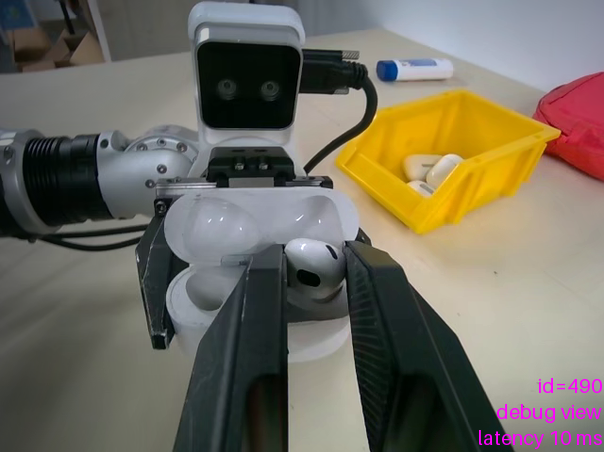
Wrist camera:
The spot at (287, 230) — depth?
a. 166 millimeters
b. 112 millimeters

b. 112 millimeters

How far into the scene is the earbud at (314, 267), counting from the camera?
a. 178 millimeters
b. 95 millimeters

b. 95 millimeters

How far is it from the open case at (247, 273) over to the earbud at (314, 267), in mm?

23 millimeters

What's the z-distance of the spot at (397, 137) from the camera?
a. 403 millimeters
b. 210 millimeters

a. 403 millimeters

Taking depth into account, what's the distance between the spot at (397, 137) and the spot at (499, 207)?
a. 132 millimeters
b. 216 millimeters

a. 132 millimeters

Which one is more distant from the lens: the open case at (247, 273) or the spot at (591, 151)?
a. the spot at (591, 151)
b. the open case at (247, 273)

a. the spot at (591, 151)

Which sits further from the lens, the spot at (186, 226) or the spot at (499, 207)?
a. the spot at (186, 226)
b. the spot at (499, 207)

b. the spot at (499, 207)

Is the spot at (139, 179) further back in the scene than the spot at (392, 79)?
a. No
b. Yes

a. No

